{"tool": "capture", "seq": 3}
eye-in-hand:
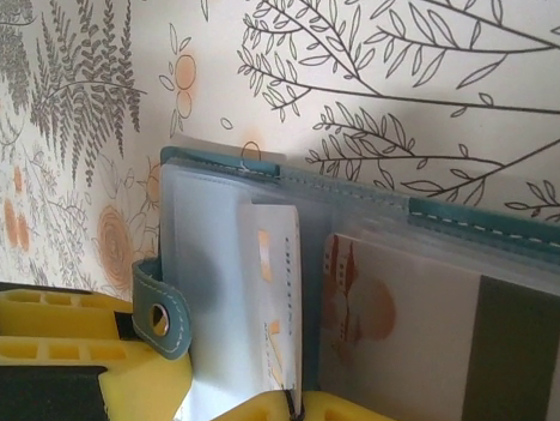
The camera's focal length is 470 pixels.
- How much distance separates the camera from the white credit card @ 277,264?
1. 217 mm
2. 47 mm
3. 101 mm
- 3
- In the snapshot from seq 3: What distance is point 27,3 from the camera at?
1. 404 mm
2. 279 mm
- 2
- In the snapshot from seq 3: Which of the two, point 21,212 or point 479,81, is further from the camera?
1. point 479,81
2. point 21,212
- 2
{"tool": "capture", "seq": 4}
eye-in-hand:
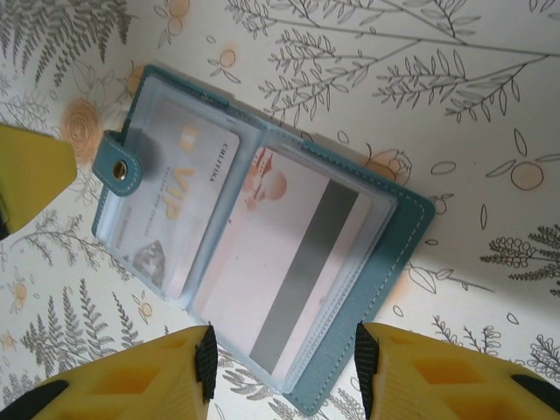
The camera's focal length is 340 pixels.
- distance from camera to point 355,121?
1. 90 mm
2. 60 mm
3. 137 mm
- 3
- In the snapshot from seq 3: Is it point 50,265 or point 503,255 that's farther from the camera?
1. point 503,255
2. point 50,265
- 2
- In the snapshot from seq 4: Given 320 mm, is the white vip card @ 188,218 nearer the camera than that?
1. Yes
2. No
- 1
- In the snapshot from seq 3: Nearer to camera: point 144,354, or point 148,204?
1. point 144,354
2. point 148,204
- 1
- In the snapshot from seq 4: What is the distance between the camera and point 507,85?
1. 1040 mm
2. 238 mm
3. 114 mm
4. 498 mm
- 3
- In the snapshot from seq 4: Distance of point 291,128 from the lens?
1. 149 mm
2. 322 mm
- 1
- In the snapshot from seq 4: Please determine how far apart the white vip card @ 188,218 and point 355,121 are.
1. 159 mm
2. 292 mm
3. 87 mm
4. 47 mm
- 3
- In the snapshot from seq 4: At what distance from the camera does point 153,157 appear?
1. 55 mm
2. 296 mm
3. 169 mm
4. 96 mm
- 3
